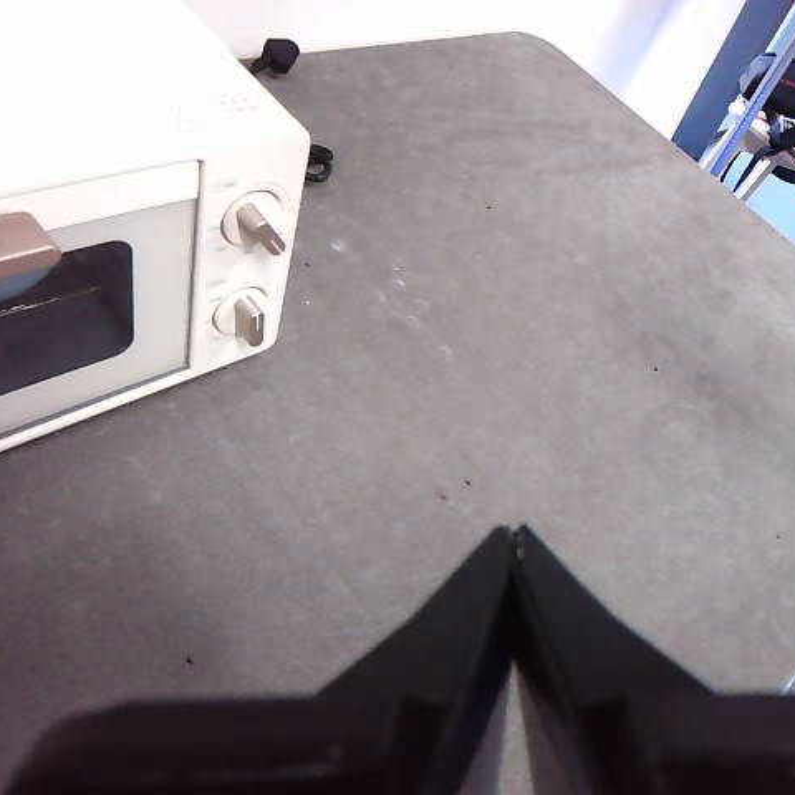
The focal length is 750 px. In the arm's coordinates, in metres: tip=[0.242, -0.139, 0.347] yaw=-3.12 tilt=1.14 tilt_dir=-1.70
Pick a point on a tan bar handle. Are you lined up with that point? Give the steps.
Tan bar handle: pixel (10, 244)
Spot straight below the gripper: below the picture
Error right in the picture ≈ -0.175 m
Error up in the picture ≈ 0.200 m
Picture right, in the arm's axes = (cos(yaw), sin(yaw)) = (cos(-3.12), sin(-3.12)) = (-1.000, -0.022)
Picture up, in the arm's axes = (-sin(yaw), cos(yaw)) = (0.022, -1.000)
Move = error right × picture right + error up × picture up = -0.175 × (-1.000, -0.022) + 0.200 × (0.022, -1.000) = (0.179, -0.196) m
Goal = tip + move = (0.242, -0.139) + (0.179, -0.196) = (0.421, -0.335) m
Length of the move = √(0.179² + (-0.196)²) = 0.265 m
Lined up (within 0.02 m)? 0.265 ≥ 0.02, so no
